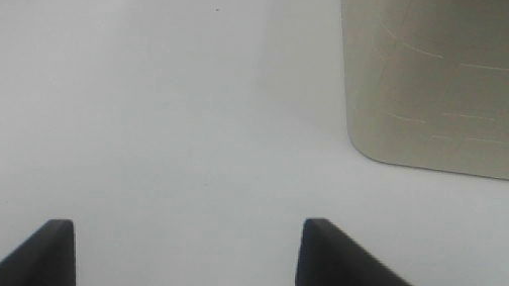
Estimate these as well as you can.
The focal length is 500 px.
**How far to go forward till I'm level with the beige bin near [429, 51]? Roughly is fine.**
I'd say 9 inches.

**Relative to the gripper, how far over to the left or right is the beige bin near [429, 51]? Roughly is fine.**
Probably 7 inches right.

